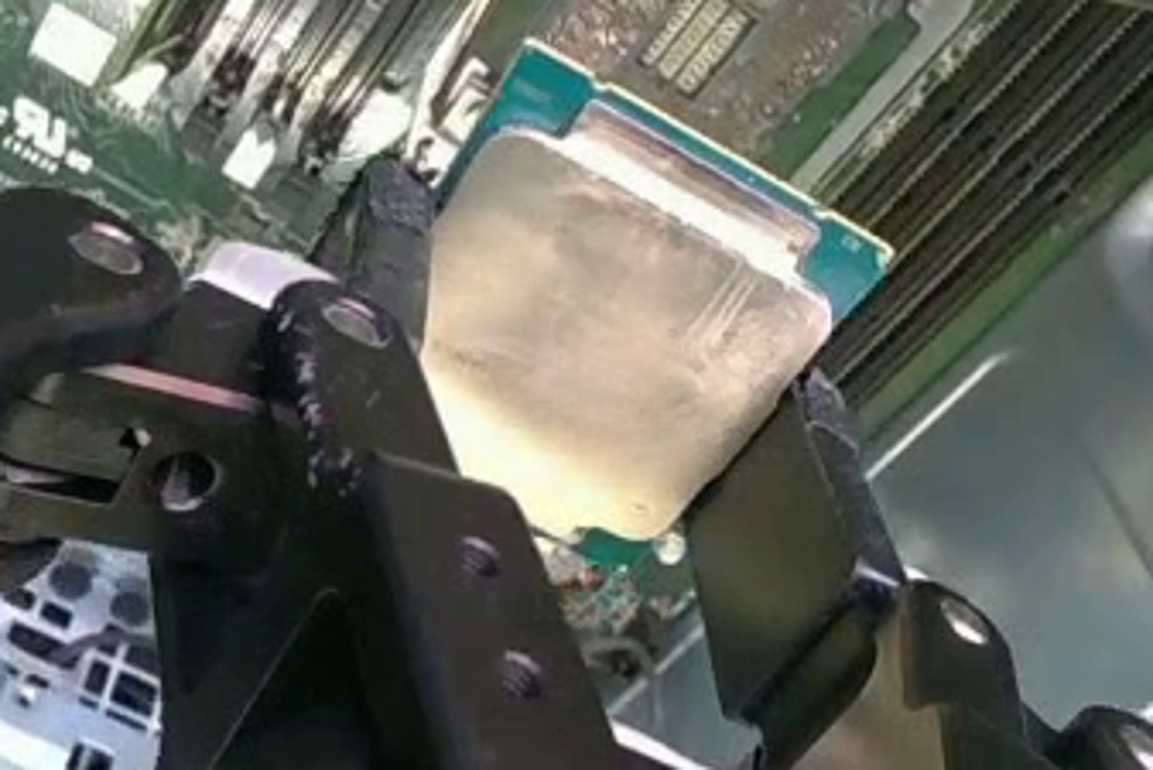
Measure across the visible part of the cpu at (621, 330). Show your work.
True span ≈ 4.2 cm
Edges: (434, 222), (769, 416)
Span in pixels = √((769 - 434)² + (416 - 222)²) = 387 px
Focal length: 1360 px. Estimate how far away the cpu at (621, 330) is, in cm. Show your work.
Distance from the camera = focal length · true span / span in pixels = 1360 · 4.2 / 387 = 14.8 cm
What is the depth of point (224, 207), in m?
0.274
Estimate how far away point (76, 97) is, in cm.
26.1
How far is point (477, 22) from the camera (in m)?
0.249
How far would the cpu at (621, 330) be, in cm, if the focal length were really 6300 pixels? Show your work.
Distance from the camera = focal length · true span / span in pixels = 6300 · 4.2 / 387 = 68.4 cm
